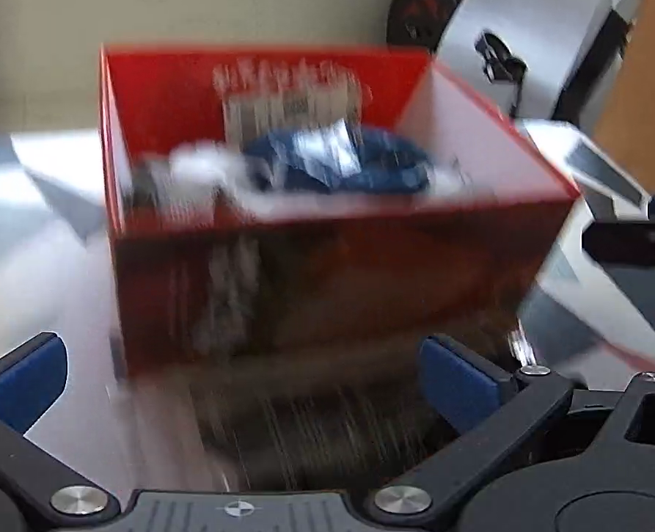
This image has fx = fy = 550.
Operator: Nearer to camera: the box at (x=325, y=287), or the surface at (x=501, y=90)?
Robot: The box at (x=325, y=287).
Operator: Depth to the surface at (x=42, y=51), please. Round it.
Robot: ~141 centimetres.
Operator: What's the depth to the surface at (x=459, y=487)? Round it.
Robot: ~7 centimetres.
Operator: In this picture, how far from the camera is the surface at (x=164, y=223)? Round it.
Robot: ~25 centimetres.
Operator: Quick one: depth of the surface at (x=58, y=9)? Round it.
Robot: ~134 centimetres.
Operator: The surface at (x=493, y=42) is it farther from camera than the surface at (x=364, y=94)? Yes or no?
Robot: Yes.
